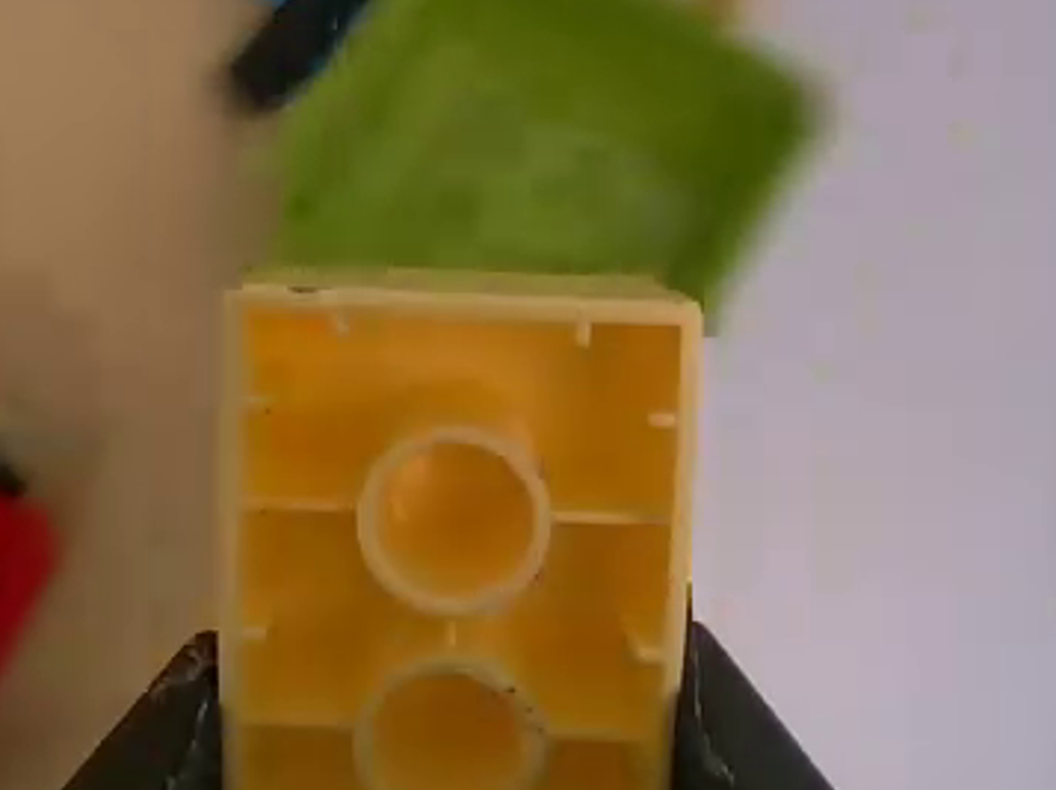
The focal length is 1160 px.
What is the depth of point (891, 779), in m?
0.192
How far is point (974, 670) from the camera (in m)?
0.196
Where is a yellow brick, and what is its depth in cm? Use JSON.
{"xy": [457, 637], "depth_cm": 8.3}
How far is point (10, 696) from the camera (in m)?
0.192
